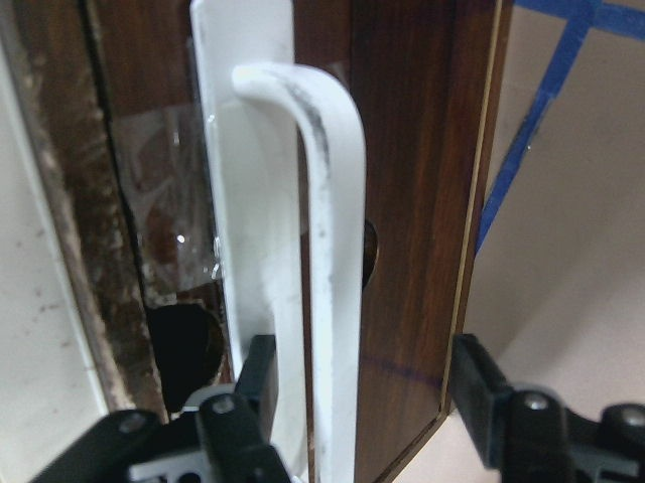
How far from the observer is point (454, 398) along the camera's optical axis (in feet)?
0.50

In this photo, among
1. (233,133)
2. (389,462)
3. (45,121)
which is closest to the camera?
(45,121)

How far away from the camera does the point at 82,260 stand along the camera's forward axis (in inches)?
4.06

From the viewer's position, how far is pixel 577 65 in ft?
0.67

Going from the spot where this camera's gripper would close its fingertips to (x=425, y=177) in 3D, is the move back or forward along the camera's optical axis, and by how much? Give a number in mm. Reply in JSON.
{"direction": "forward", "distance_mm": 46}

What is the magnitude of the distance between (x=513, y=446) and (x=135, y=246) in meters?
0.09

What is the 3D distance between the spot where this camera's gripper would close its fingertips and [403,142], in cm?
8.2

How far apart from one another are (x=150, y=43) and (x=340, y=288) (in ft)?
0.23

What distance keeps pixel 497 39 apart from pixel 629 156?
0.253 feet

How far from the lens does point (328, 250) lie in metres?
0.11

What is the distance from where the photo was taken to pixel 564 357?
256 mm

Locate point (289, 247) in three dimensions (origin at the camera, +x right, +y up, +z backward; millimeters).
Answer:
(-12, -2, -143)

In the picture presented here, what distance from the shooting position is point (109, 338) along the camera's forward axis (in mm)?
113

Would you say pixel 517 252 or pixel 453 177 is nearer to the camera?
pixel 453 177

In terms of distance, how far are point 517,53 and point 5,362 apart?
0.23m

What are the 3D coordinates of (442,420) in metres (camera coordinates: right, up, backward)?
(0.077, -0.123, -0.321)

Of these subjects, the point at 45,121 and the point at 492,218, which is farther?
the point at 492,218

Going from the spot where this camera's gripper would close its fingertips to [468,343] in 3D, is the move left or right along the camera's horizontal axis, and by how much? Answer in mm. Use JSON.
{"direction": "right", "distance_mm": 29}

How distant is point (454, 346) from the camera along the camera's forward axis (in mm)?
148

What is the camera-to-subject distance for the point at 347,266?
11.6 centimetres

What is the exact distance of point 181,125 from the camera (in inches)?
4.31

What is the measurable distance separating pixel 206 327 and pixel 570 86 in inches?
7.31

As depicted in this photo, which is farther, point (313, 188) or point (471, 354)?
point (471, 354)

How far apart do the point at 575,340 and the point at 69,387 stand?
9.29 inches

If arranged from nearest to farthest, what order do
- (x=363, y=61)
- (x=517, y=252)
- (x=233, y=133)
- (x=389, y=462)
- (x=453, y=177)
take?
(x=233, y=133)
(x=363, y=61)
(x=453, y=177)
(x=517, y=252)
(x=389, y=462)

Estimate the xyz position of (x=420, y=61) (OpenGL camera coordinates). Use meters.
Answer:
(0.034, 0.066, -0.175)

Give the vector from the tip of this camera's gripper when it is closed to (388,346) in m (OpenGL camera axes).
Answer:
(0.017, -0.013, -0.070)
